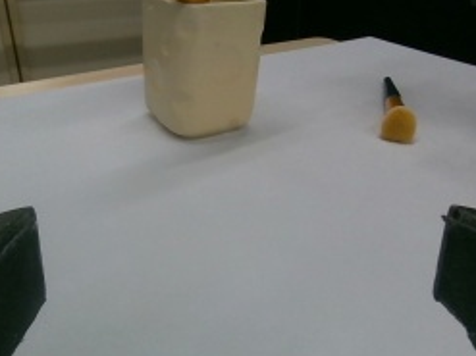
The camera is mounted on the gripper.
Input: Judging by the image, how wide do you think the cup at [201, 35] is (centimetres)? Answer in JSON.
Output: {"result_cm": 9.8}
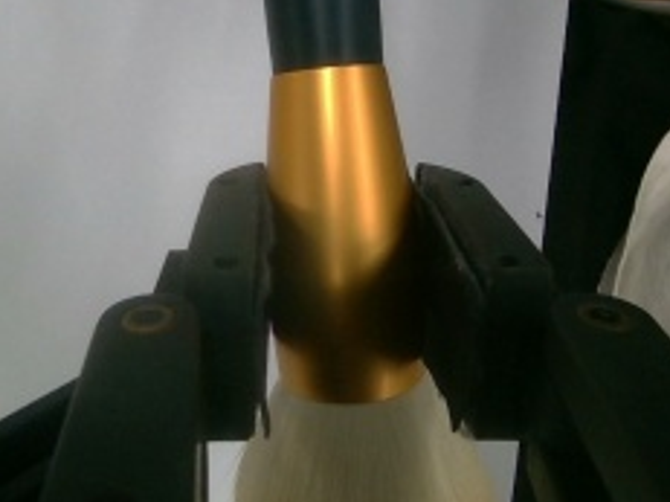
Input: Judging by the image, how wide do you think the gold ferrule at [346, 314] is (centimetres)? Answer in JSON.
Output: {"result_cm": 1.7}
